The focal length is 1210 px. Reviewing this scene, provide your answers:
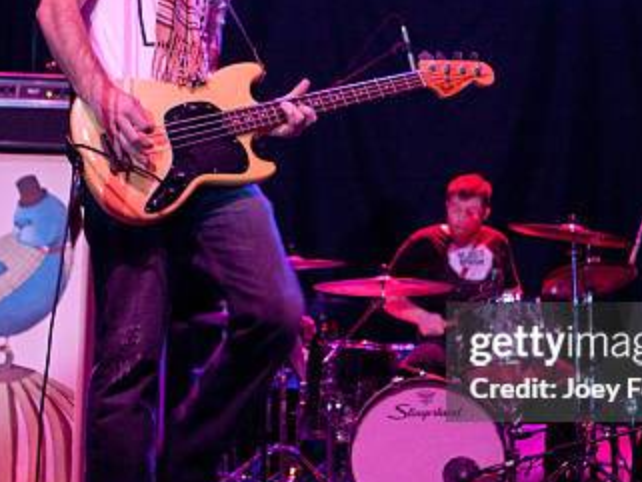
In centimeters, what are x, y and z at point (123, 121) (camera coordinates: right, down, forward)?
(-48, -29, 294)

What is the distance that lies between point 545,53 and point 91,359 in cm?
379

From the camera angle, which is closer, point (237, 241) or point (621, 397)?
point (237, 241)

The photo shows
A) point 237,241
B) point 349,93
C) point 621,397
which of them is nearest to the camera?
point 237,241

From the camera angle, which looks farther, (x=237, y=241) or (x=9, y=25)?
(x=9, y=25)

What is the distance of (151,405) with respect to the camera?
121 inches

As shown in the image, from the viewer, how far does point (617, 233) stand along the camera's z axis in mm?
7358

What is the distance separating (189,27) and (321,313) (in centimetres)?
377

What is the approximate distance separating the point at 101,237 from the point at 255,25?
4.47m

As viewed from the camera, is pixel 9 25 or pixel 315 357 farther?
pixel 9 25

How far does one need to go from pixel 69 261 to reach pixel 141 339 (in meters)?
1.82

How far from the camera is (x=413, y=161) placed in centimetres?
736

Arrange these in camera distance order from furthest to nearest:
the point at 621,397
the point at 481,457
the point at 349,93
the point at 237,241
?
the point at 621,397 > the point at 481,457 > the point at 349,93 > the point at 237,241

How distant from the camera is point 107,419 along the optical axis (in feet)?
9.90

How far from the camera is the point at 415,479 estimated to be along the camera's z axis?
5.35 m

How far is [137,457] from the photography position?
3009 millimetres

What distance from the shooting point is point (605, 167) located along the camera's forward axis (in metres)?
7.38

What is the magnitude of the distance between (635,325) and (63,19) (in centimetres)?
491

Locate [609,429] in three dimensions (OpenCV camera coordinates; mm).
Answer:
(1441, 941, 6040)

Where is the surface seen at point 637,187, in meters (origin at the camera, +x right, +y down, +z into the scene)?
(1.95, -0.33, 7.40)

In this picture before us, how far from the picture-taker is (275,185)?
733cm

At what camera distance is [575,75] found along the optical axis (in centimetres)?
739

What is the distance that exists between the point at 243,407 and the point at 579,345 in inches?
108
